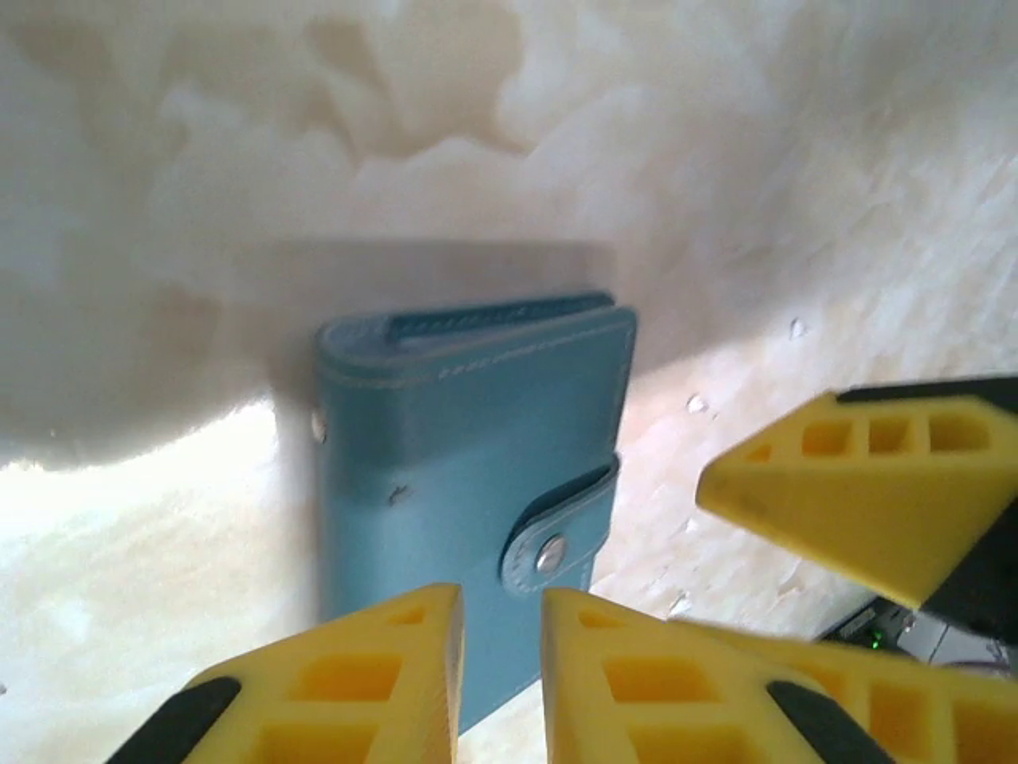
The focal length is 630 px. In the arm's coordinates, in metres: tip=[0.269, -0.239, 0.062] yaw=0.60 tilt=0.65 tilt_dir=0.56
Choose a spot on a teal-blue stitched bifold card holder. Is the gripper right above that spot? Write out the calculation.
Teal-blue stitched bifold card holder: pixel (468, 462)
Where the gripper would land: (416, 524)
Error right in the picture ≈ 0.012 m
Error up in the picture ≈ 0.007 m
Picture right, in the arm's axes = (cos(yaw), sin(yaw)) = (cos(0.60), sin(0.60)) = (0.825, 0.565)
Picture up, in the arm's axes = (-sin(yaw), cos(yaw)) = (-0.565, 0.825)
Move = error right × picture right + error up × picture up = 0.012 × (0.825, 0.565) + 0.007 × (-0.565, 0.825) = (0.006, 0.013) m
Goal = tip + move = (0.269, -0.239) + (0.006, 0.013) = (0.275, -0.226) m
Distance to move = √(0.006² + 0.013²) = 0.014 m
Lined up (within 0.02 m)? 0.014 < 0.02, so yes
